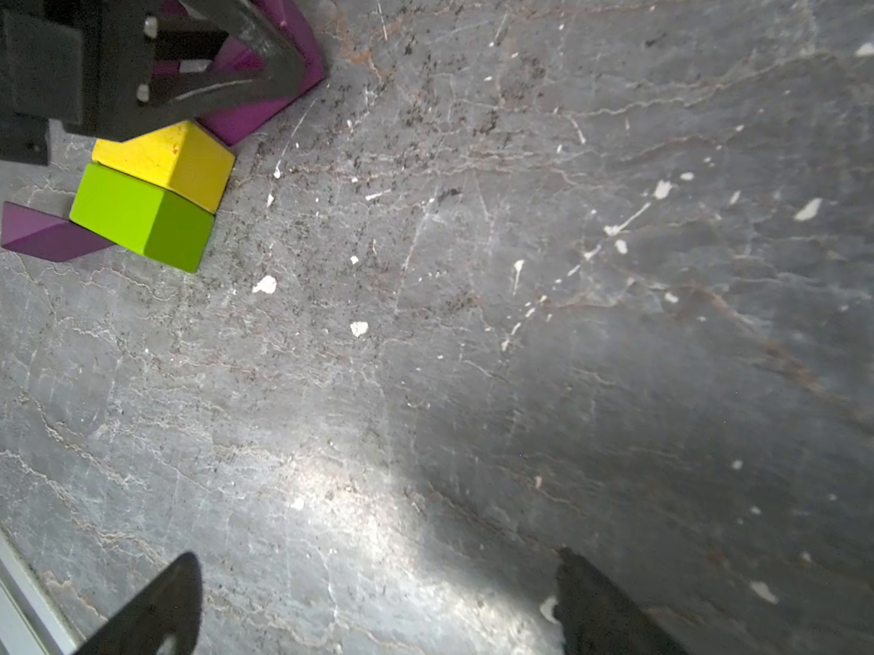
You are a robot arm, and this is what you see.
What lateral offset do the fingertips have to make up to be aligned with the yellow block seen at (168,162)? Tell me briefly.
Estimate: 3.8 in left.
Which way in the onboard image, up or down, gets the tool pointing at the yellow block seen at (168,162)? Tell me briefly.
Needs to go up.
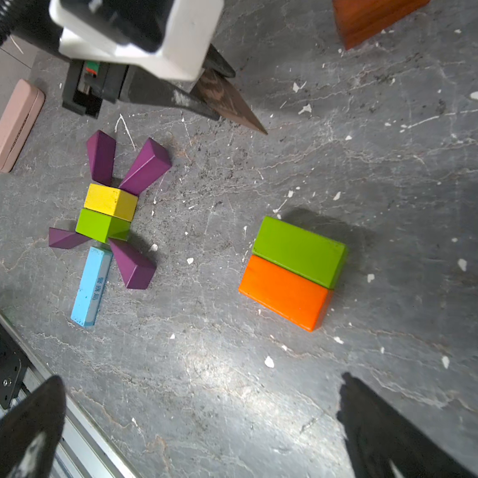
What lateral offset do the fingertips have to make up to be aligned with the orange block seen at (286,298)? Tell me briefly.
Estimate: 2.2 in right.
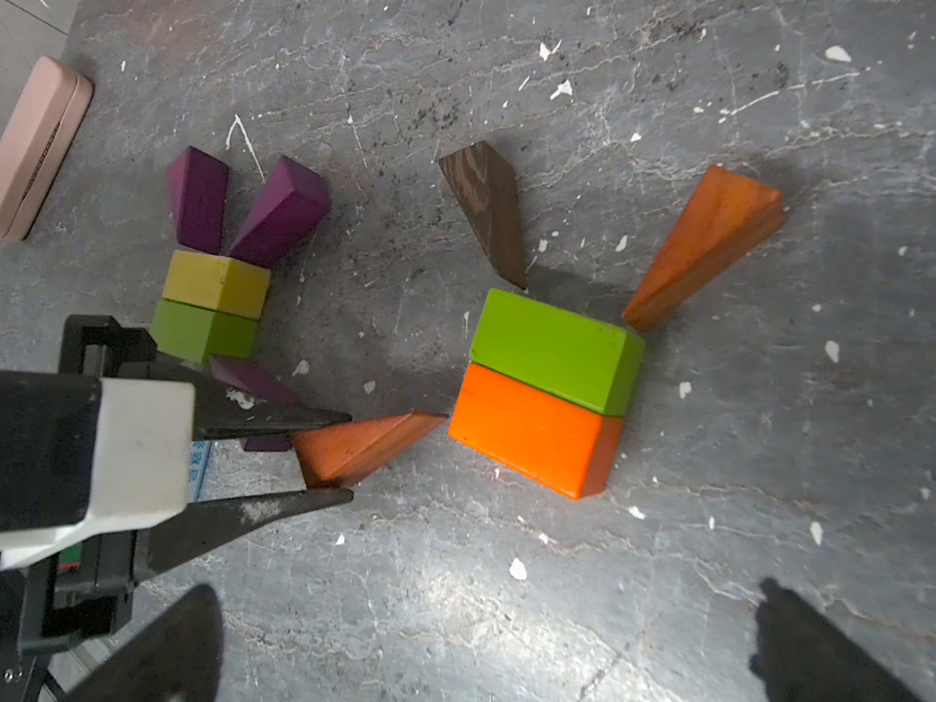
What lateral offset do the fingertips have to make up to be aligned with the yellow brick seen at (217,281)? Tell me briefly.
Estimate: 6.4 in left.
